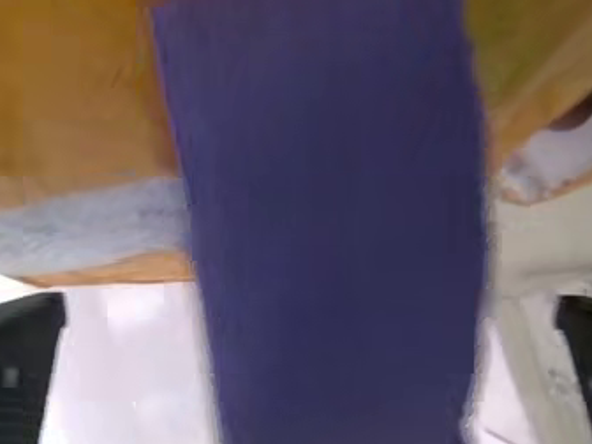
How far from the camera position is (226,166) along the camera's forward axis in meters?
0.063

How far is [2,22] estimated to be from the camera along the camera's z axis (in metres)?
0.066

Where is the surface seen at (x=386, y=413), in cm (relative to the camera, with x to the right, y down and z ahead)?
(1.0, 2.2, 8.0)

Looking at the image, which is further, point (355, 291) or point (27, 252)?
point (27, 252)

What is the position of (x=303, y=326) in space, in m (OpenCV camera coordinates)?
(0.001, 0.011, 0.070)

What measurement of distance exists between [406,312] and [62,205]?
0.056m

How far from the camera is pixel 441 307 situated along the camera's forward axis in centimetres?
7.3

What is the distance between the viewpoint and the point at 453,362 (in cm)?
7.8

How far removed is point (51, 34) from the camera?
0.222ft

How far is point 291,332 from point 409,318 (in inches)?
0.49

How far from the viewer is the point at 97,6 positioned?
0.214 feet

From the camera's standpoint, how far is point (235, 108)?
61mm

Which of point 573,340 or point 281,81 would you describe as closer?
point 281,81

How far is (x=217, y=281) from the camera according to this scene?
6.6 cm

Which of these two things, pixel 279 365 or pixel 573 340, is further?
pixel 573 340

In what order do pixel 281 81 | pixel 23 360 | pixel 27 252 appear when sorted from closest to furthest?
pixel 281 81 → pixel 23 360 → pixel 27 252

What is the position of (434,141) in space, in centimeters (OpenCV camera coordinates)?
(1.2, -0.7, 6.4)

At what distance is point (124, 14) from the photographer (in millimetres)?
66

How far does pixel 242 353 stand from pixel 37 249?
0.058 meters

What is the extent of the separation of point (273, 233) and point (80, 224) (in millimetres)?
53

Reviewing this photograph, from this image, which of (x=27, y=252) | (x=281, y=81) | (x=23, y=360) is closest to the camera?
(x=281, y=81)

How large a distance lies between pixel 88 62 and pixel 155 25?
0.045 ft

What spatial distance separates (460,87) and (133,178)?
0.163 ft
